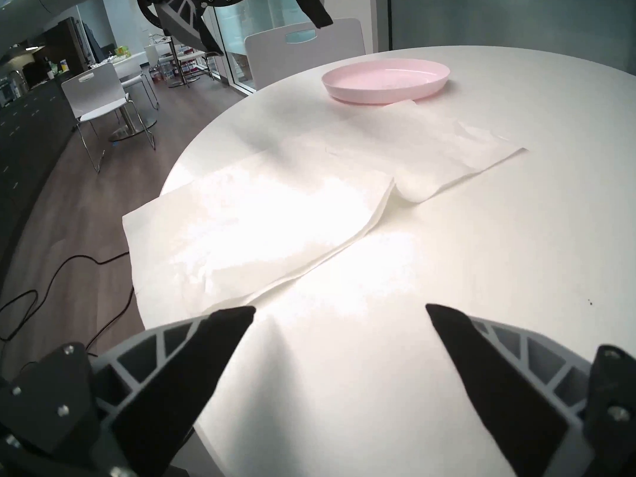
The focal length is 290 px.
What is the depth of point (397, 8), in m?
1.062
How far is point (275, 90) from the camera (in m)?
0.472
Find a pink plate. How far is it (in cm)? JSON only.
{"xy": [376, 81], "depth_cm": 43.5}
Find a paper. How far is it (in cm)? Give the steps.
Position in the image: (245, 229)
Edges: (132, 280), (381, 172)
Span in the image = sqrt((381 - 132)**2 + (280 - 172)**2) = 271 px
Actual span ~ 19.5 cm
Depth = focal length * actual span / span in the image = 290 * 19.5 / 271 = 20.9 cm
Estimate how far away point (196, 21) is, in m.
0.176
